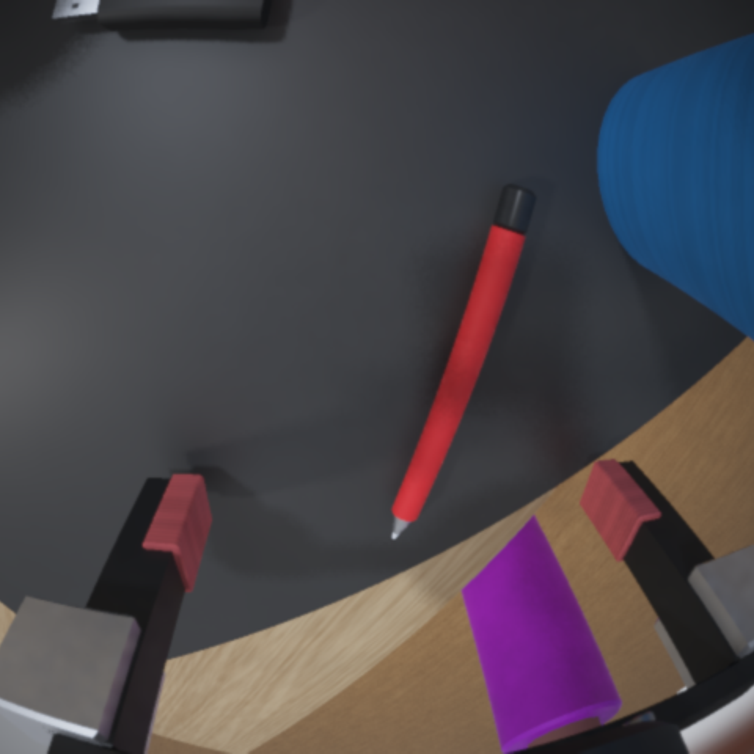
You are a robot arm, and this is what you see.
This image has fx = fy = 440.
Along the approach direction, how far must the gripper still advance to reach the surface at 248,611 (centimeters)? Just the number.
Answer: 0.8
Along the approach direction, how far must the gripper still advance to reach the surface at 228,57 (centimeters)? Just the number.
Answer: 0.6
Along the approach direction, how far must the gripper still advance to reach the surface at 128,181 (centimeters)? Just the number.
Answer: 0.7
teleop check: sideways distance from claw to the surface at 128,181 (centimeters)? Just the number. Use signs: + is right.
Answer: -6.5
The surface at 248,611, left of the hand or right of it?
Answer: left
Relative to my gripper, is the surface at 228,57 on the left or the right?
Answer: left
